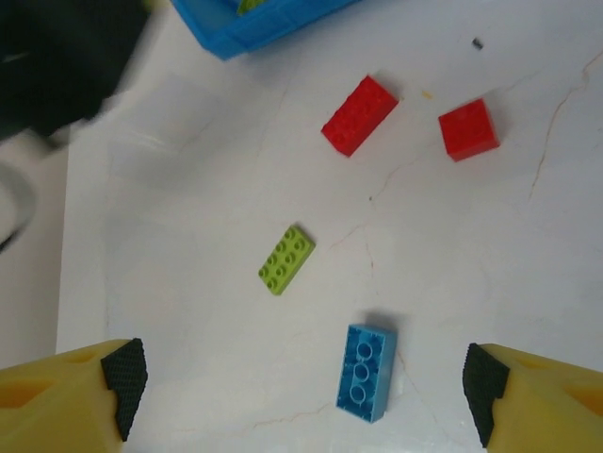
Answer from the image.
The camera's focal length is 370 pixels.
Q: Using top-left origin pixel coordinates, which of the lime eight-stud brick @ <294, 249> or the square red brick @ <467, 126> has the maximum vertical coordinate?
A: the lime eight-stud brick
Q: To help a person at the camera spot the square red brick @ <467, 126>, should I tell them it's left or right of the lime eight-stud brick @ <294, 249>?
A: right
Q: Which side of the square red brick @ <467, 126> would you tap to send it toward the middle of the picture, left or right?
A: right
